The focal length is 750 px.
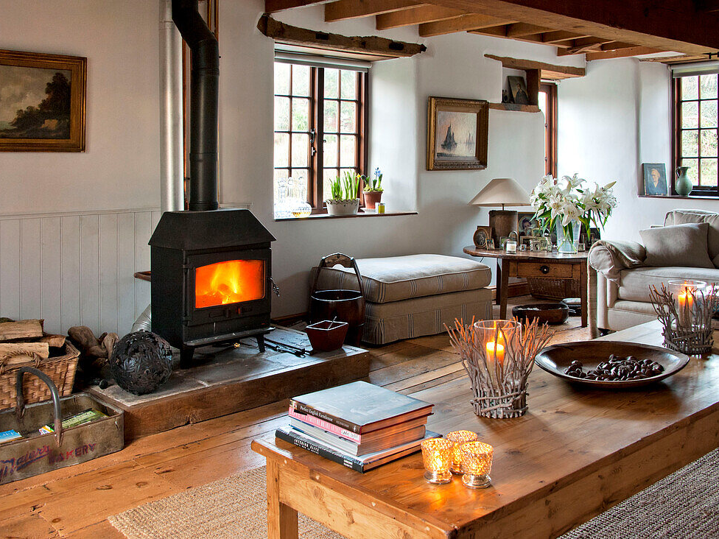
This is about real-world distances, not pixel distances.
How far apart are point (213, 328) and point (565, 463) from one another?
8.07 feet

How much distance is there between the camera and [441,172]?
6415 mm

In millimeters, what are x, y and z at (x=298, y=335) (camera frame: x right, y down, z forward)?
(-373, 405, 4616)

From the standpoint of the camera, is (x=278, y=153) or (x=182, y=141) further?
(x=278, y=153)

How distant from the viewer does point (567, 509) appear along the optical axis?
67.8 inches

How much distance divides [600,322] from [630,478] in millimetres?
3352

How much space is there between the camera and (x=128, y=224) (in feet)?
14.8

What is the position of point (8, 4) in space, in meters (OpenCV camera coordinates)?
(-1.84, -1.39, 3.97)

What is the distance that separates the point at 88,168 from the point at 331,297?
1.75m

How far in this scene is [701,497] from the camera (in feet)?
9.20

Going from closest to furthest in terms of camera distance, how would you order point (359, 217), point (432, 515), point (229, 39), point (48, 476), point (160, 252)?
point (432, 515) < point (48, 476) < point (160, 252) < point (229, 39) < point (359, 217)

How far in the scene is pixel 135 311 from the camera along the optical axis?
4628mm

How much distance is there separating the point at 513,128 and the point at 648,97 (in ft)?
5.14

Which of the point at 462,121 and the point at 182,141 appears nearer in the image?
the point at 182,141

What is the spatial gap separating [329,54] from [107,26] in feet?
6.23

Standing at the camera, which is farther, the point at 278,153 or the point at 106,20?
the point at 278,153

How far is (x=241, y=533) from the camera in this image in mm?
2522

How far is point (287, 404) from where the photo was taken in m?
3.78

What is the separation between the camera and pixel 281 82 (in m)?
5.60

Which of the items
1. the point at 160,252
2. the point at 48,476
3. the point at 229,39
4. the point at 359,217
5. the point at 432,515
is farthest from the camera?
the point at 359,217

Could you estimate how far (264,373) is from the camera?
3.85m

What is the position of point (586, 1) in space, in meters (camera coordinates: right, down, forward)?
(0.99, -1.17, 3.26)

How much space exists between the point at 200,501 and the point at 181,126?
2350 mm
